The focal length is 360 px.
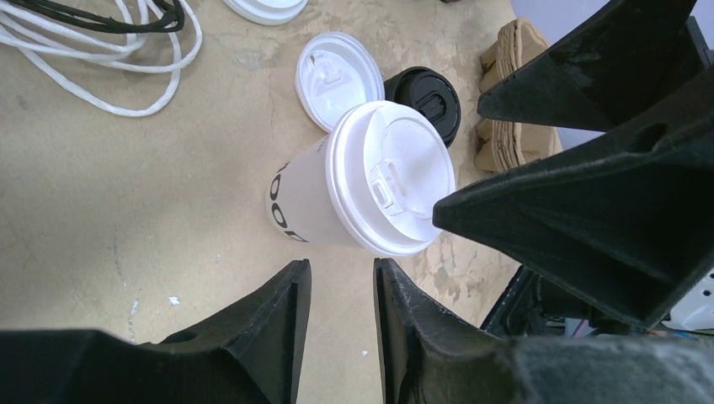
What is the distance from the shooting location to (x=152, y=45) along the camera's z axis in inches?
9.30

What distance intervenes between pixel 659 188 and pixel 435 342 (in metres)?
0.08

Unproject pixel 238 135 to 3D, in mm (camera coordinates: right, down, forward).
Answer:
(-92, -52, 267)

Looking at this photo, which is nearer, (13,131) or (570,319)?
(13,131)

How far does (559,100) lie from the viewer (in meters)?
0.18

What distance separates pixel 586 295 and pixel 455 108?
27.7 centimetres

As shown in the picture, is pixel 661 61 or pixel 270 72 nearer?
pixel 661 61

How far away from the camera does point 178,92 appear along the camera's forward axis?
9.60 inches

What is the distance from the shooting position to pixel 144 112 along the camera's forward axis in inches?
8.91

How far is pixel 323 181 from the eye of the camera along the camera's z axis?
0.19 meters

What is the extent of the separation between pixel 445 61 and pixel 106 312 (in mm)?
421

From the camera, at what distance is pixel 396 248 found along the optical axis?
193 mm

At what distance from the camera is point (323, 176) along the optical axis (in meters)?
0.19

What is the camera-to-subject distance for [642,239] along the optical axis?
0.357 feet

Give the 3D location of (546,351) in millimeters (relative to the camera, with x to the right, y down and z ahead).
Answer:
(17, 13, 32)

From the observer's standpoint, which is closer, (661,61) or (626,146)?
(626,146)

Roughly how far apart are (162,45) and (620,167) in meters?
0.27

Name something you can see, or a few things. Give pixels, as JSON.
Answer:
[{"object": "white cord", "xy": [126, 67]}]
